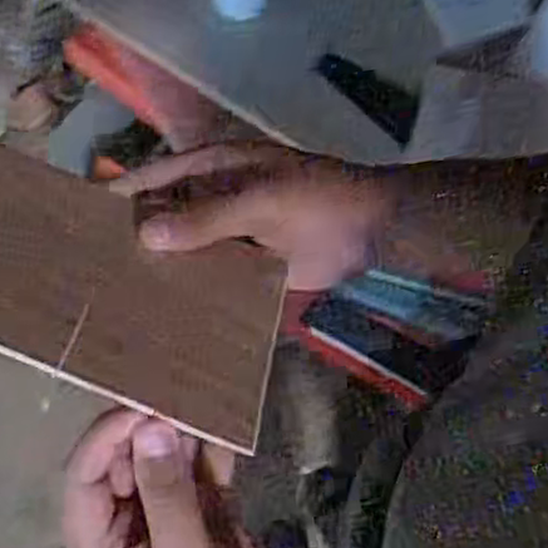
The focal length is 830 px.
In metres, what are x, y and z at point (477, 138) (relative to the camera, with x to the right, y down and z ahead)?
(0.232, -0.157, 0.987)

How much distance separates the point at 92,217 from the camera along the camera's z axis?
4.893ft

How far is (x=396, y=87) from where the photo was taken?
96.2cm

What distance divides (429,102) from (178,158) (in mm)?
619

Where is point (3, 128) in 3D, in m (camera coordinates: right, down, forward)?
(-0.548, -0.295, 1.632)

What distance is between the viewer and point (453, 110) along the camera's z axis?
0.976 m

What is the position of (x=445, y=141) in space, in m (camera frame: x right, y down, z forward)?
(0.199, -0.156, 0.997)

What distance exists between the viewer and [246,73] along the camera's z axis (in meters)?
0.955

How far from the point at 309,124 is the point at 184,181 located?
57.8 centimetres

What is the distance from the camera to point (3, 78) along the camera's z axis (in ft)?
5.145

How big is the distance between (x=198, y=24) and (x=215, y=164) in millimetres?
570

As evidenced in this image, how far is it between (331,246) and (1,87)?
1349 millimetres

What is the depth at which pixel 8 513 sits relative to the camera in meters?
1.478

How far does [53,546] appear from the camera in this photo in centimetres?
146.6

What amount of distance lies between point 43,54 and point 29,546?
90.3 centimetres

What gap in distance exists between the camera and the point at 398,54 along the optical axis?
0.939 metres

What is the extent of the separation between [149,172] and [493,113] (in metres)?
0.651

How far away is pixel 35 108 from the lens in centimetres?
163.3
